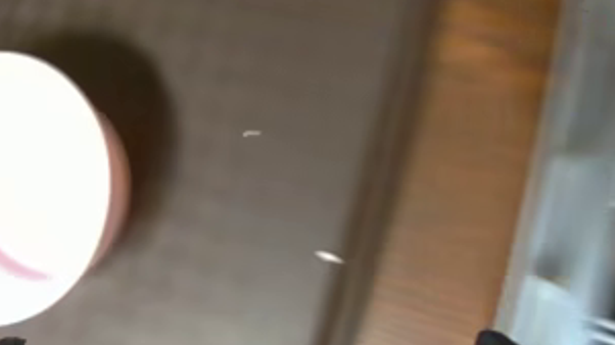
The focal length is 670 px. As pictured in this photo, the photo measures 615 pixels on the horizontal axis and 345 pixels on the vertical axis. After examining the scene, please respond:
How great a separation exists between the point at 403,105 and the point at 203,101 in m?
0.093

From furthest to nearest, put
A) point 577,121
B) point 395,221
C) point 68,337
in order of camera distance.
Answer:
point 68,337 → point 395,221 → point 577,121

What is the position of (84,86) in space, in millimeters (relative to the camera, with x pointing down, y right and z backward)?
(-43, -113, -324)

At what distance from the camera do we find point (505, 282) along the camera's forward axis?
0.288m

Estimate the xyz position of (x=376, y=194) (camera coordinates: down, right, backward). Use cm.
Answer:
(1.0, 2.9, -29.7)

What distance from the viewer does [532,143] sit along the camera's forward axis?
0.946 ft

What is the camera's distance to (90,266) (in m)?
0.311

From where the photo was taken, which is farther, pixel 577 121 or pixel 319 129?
pixel 319 129

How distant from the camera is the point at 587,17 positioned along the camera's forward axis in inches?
10.40

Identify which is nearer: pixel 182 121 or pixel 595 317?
pixel 595 317

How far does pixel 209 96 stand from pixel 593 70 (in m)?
0.163

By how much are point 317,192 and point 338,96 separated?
44 millimetres

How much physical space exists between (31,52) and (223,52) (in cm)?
10.5

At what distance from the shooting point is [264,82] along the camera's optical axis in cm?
30.8

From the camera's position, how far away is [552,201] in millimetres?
253

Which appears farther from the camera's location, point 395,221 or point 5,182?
point 5,182

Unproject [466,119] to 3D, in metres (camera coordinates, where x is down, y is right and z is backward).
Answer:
(-0.023, 0.067, -0.292)

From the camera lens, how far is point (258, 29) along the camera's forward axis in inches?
12.22

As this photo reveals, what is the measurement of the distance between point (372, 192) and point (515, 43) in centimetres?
8.8

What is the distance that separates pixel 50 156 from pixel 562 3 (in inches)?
9.65

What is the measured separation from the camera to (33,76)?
287 mm

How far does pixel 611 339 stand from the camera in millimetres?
264

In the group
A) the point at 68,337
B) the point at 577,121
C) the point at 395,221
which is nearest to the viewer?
the point at 577,121
